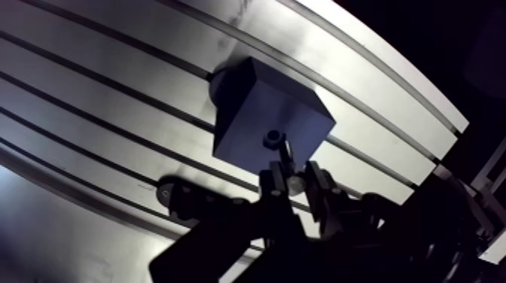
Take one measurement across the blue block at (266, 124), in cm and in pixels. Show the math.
Real size ≈ 11.2 cm
Edge pixels: (209, 94), (316, 151)
Size in the image = √((316 − 209)² + (151 − 94)²) = 121 px
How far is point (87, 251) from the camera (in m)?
0.392
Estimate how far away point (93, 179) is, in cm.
33.3
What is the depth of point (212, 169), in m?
0.336
